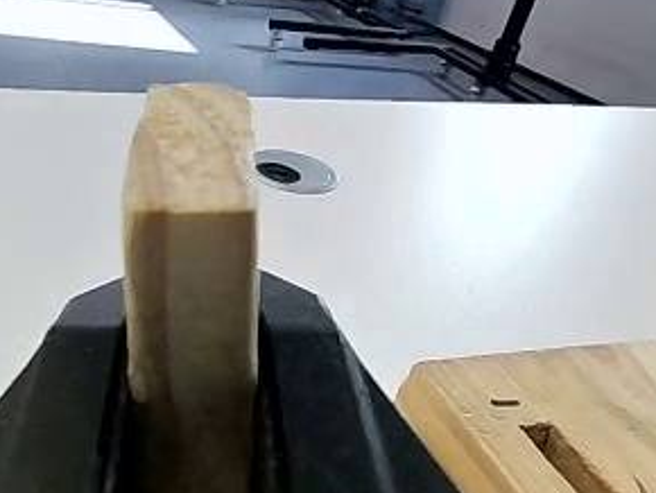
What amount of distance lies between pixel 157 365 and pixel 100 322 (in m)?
0.013

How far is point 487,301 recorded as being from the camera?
0.357 metres

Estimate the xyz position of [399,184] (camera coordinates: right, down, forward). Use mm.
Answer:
(45, -40, 459)

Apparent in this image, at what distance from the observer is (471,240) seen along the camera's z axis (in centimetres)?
41.0

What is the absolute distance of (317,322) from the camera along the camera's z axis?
80mm

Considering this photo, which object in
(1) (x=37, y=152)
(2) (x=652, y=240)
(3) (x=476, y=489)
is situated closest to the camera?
(3) (x=476, y=489)

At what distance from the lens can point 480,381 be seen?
0.258 metres

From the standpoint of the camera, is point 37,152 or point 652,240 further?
point 652,240

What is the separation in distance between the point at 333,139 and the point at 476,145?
11.8 cm

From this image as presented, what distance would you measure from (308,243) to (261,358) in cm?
29.0

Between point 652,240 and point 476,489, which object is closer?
point 476,489

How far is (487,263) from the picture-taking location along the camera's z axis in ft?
1.288

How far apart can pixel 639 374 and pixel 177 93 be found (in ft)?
0.829

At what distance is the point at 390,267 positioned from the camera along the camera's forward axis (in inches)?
14.29

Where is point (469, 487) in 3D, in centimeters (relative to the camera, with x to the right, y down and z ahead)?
(4.4, 7.6, 23.1)

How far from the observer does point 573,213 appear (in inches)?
18.88

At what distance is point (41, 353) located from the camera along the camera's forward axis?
0.234ft

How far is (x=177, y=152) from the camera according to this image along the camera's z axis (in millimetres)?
69

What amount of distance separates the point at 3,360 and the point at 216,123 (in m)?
0.202

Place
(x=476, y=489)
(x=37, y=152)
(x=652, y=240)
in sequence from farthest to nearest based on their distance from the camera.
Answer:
(x=652, y=240), (x=37, y=152), (x=476, y=489)

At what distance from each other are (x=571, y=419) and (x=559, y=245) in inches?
7.85

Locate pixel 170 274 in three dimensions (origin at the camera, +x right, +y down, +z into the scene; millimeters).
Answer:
(-15, 3, 64)
